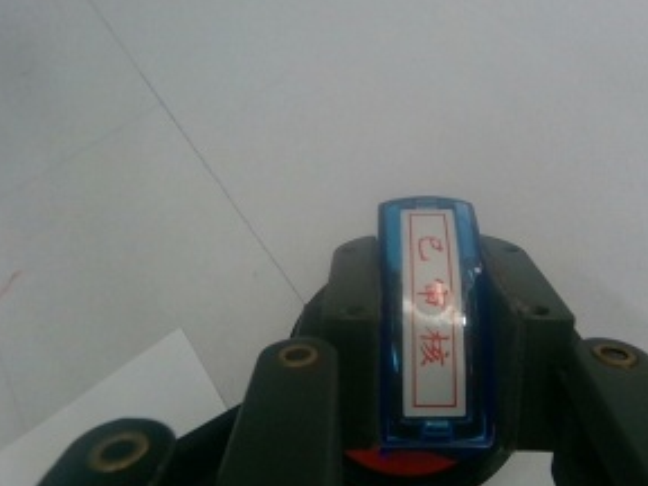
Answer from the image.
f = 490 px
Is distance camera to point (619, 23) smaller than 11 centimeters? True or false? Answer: False.
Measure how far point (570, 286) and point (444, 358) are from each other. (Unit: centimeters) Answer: About 8.7 centimeters.
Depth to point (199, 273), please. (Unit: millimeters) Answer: About 174 millimeters.
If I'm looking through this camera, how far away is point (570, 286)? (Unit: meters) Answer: About 0.145 meters.
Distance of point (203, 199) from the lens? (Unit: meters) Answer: About 0.188 meters.
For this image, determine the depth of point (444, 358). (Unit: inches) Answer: About 3.1 inches.
